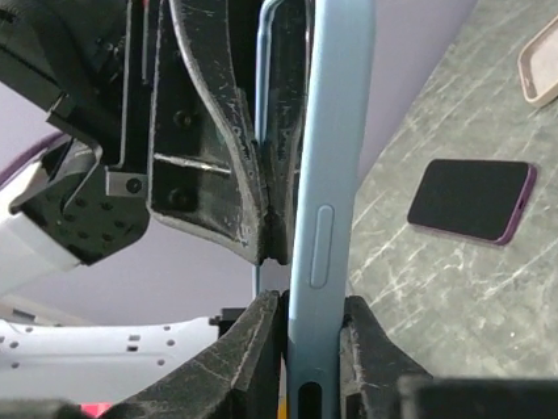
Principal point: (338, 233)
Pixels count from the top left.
Query: Starting at the gripper's fingertips, how far do you go along each camera axis (x right, y down, z forward) to get to the phone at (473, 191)? Answer in cm as x, y, z.
Result: (12.5, -5.6, 35.6)
